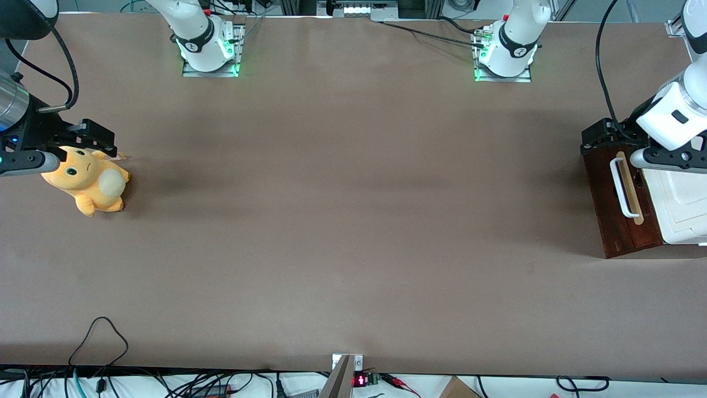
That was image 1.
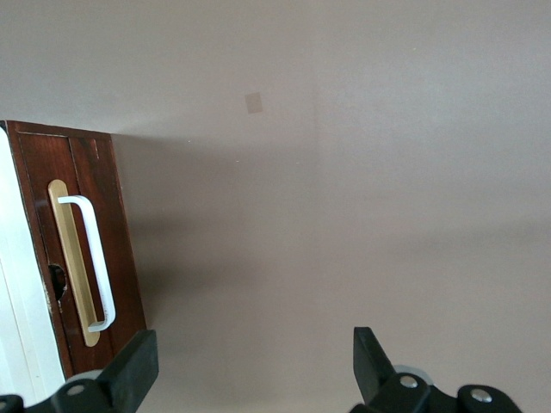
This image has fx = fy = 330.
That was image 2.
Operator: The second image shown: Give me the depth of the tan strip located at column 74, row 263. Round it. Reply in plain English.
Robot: The distance between the camera and the tan strip located at column 74, row 263 comes out to 39 centimeters.
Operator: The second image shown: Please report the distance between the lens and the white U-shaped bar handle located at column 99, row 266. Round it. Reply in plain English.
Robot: Relative to the camera, the white U-shaped bar handle located at column 99, row 266 sits at a depth of 40 centimeters.
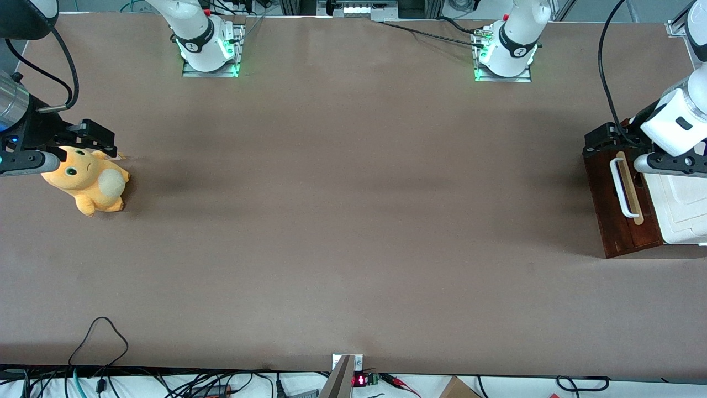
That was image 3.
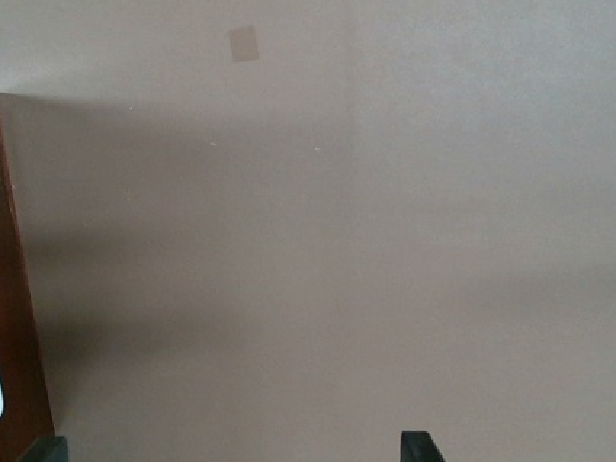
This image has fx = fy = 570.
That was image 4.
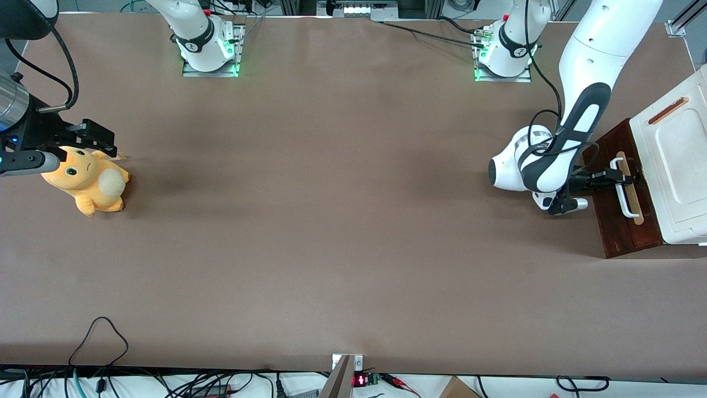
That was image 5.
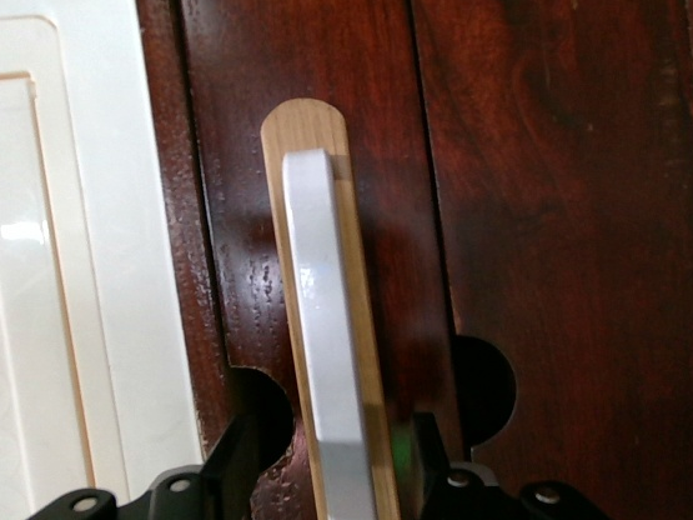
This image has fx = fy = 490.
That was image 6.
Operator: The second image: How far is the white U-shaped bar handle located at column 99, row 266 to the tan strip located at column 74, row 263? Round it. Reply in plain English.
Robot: The vector from the white U-shaped bar handle located at column 99, row 266 to the tan strip located at column 74, row 263 has a length of 3 centimeters.
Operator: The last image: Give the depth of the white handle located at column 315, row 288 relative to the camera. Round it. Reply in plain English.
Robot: The photo places the white handle located at column 315, row 288 at a depth of 14 centimeters.
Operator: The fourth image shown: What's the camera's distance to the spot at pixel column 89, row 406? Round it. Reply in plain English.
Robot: The z-distance from the camera to the spot at pixel column 89, row 406 is 56 centimeters.
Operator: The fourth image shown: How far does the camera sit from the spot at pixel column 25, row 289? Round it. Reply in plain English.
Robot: From where the picture was taken, the spot at pixel column 25, row 289 is about 52 centimeters away.
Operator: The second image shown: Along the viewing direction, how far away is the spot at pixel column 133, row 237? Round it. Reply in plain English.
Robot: The estimated depth of the spot at pixel column 133, row 237 from the camera is 55 centimeters.
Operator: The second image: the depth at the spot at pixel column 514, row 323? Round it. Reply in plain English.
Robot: The camera is separated from the spot at pixel column 514, row 323 by 59 centimeters.
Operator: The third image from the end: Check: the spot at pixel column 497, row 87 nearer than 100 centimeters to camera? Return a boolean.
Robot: true
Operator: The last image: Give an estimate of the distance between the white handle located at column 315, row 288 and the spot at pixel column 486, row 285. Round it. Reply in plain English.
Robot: The vector from the white handle located at column 315, row 288 to the spot at pixel column 486, row 285 has a length of 7 centimeters.
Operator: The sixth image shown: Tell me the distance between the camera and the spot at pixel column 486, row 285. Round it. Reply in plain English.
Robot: From where the picture was taken, the spot at pixel column 486, row 285 is about 17 centimeters away.
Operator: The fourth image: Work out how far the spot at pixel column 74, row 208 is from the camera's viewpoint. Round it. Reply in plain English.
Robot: The camera sees the spot at pixel column 74, row 208 at a depth of 52 centimeters.
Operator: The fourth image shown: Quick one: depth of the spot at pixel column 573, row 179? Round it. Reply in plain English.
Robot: The estimated depth of the spot at pixel column 573, row 179 from the camera is 55 centimeters.
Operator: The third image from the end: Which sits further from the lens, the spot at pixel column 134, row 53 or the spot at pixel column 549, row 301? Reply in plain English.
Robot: Looking at the spot at pixel column 549, row 301 and the spot at pixel column 134, row 53, the one further back is the spot at pixel column 549, row 301.
